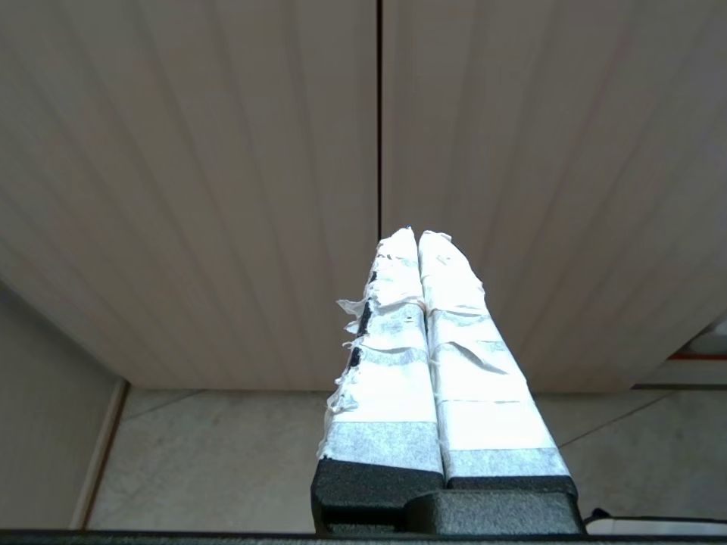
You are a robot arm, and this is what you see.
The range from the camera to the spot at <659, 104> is 336 millimeters.
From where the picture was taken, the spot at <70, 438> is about 753 millimeters away.
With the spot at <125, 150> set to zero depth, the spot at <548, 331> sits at 250 millimeters.
